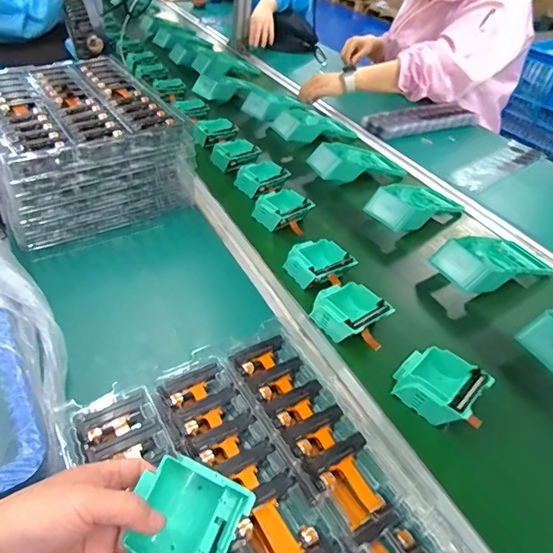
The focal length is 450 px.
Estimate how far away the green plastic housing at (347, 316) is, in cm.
57.9
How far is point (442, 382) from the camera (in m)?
0.477
